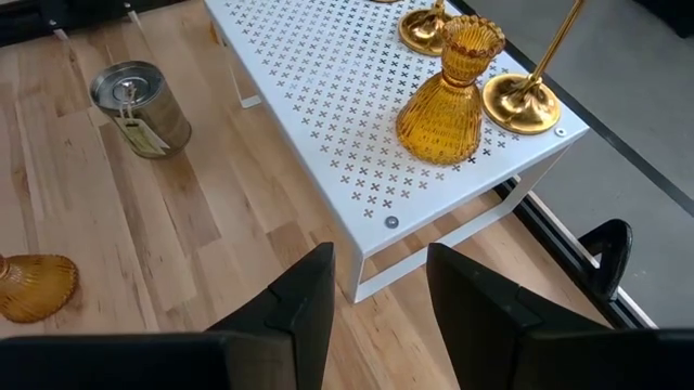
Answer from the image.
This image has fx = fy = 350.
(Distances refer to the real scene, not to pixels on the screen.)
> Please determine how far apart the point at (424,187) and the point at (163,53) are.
Around 19.5 in
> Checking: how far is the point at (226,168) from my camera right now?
Around 17.5 in
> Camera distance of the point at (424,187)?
Around 10.4 in
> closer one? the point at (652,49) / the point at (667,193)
The point at (667,193)
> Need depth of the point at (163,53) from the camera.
Around 21.3 in
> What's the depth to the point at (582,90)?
Around 69.0 in
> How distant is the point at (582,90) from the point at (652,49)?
Around 24.3 in
